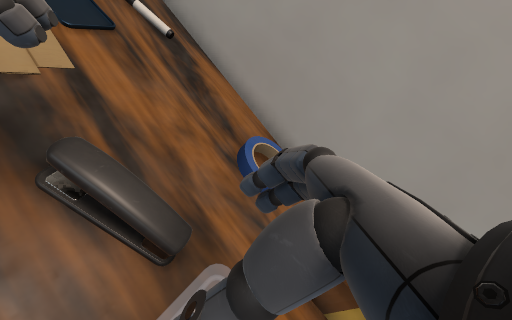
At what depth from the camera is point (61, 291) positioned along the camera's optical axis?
18.1 centimetres

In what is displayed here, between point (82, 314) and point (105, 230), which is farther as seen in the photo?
point (105, 230)

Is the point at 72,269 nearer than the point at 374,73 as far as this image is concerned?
Yes

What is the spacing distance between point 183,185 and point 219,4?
1.330ft

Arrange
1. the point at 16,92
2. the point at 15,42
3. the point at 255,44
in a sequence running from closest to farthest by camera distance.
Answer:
the point at 15,42 → the point at 16,92 → the point at 255,44

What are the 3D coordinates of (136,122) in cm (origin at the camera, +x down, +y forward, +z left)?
(-5.1, 31.3, 16.4)

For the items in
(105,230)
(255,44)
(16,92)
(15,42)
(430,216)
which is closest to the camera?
(430,216)

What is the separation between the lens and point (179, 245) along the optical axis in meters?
0.213

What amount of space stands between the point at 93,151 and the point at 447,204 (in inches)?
19.17

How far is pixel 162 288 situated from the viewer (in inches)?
8.76

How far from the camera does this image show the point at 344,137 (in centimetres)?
42.4

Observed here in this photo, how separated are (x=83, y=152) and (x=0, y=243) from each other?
0.089 metres

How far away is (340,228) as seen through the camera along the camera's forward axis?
0.065 m

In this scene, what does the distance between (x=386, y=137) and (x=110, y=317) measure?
1.408 ft

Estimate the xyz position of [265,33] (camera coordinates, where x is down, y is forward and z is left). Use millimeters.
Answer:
(-248, 447, -19)

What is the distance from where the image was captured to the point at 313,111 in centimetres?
44.1

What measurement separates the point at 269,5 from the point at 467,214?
19.23 inches

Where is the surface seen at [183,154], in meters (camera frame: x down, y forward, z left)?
(-0.008, 0.330, 0.105)

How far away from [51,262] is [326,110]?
16.64 inches

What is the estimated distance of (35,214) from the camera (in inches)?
7.78

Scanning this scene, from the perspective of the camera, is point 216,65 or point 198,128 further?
point 216,65

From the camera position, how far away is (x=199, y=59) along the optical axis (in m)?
0.505

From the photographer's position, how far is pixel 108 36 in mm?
375
